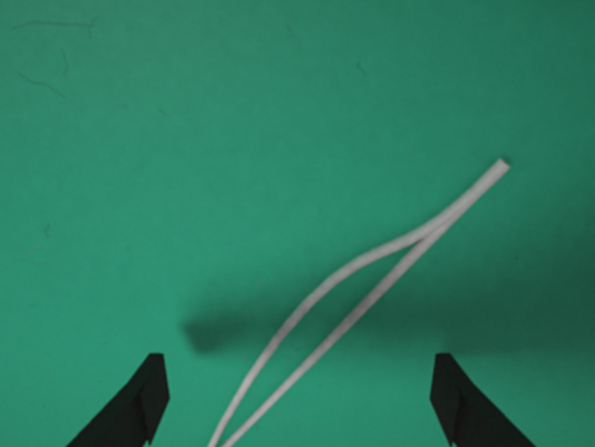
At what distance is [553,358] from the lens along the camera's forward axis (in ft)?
0.587

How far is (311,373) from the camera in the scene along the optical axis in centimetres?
19.0

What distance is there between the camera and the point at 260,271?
5.86 inches

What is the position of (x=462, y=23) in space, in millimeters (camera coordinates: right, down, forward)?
(40, -48, 98)

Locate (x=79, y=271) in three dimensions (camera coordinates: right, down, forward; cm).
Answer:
(-8.4, 1.9, 15.0)

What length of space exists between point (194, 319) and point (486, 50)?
14.0 cm

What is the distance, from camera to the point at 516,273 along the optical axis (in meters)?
0.148

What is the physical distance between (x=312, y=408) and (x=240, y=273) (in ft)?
0.345

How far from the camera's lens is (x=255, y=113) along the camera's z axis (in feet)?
0.368

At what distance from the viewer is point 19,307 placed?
0.537ft

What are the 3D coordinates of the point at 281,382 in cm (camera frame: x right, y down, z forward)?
(-0.8, 8.0, 19.5)

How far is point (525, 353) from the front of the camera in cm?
17.7

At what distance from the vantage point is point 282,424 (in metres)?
0.221

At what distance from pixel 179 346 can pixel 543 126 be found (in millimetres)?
162

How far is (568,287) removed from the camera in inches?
5.96
